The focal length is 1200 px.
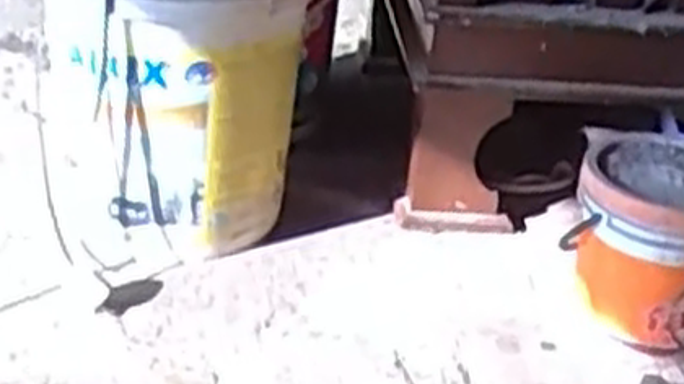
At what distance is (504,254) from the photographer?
149.9 cm

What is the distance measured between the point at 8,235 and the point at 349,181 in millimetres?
436

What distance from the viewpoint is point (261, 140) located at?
139.6 centimetres

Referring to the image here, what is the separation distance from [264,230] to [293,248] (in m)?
0.06

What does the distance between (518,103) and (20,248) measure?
0.62 metres

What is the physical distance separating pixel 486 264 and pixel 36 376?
54.3 centimetres

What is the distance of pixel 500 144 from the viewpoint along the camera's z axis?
155.3 cm

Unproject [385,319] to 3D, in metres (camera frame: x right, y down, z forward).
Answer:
(0.049, 0.142, 1.360)

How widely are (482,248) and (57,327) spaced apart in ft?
1.70

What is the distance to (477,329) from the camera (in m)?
1.36

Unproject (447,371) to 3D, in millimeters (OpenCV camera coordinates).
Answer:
(113, 191, 1297)

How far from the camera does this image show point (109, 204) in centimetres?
142.2

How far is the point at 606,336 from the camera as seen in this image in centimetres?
133.2

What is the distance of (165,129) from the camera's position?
4.457 ft

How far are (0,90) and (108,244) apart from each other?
1.496 feet

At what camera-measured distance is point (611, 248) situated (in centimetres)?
129.5

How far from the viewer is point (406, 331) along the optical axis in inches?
52.99

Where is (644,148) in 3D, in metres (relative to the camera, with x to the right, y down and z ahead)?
(0.346, -0.049, 1.361)
